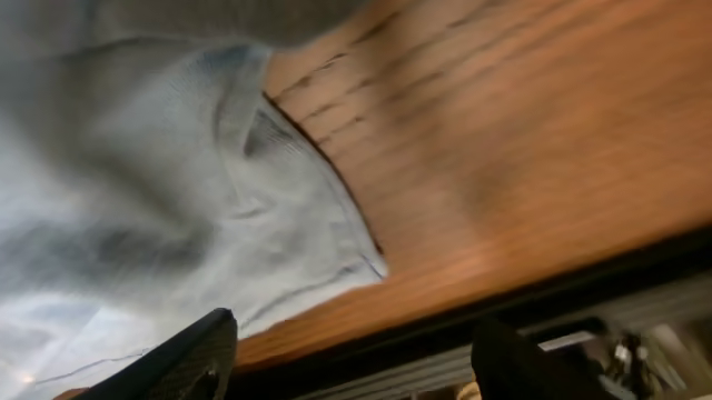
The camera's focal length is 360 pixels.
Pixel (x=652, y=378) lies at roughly 18.2 cm from the camera.
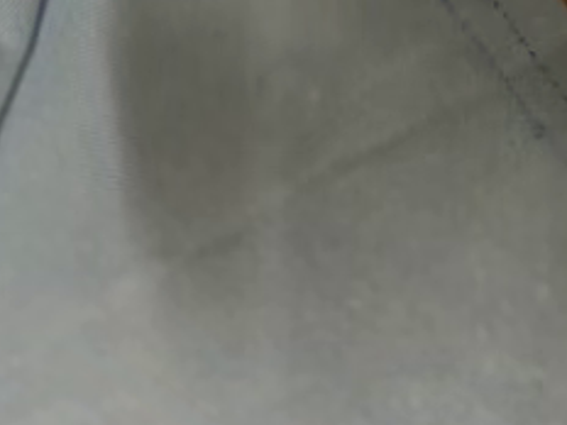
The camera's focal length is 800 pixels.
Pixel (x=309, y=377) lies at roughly 19.5 cm from the camera.
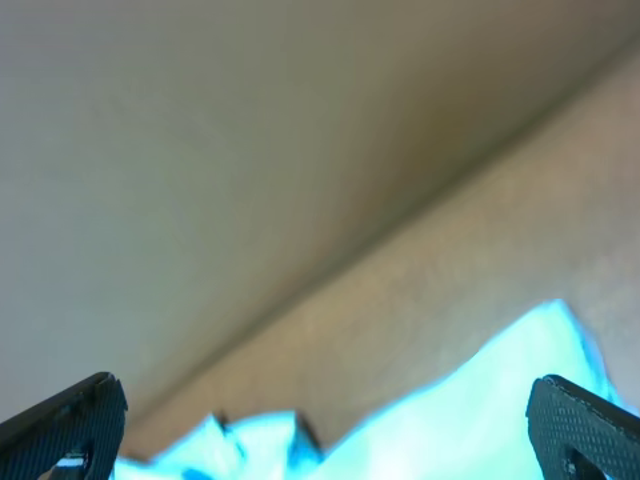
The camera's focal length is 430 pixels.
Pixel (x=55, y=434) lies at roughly 7.2 cm from the camera.
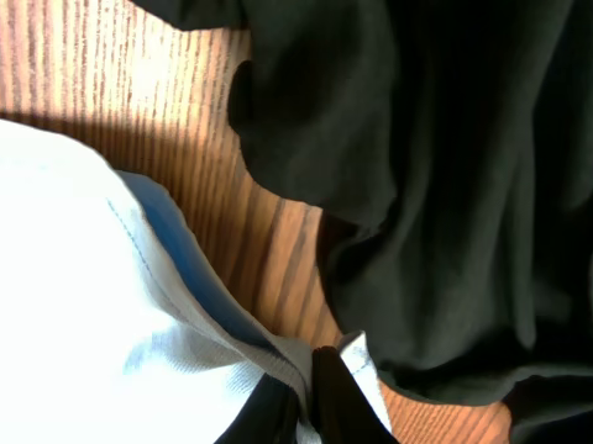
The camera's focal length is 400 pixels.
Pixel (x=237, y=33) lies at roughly 12.8 cm from the camera.
